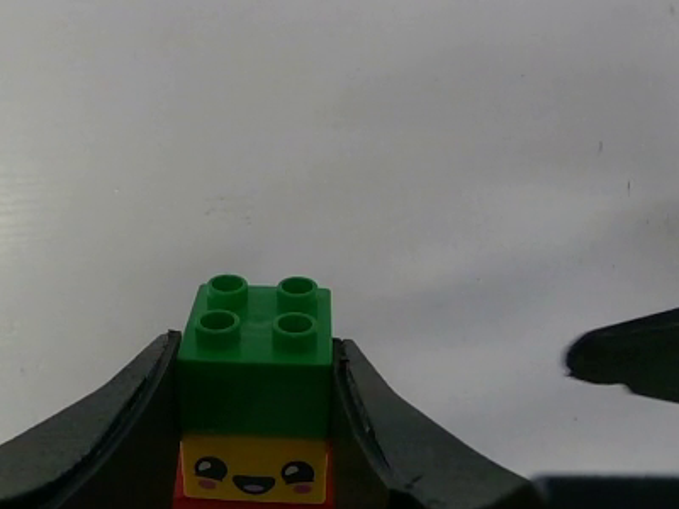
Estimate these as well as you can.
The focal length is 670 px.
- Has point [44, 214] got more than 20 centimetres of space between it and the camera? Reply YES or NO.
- YES
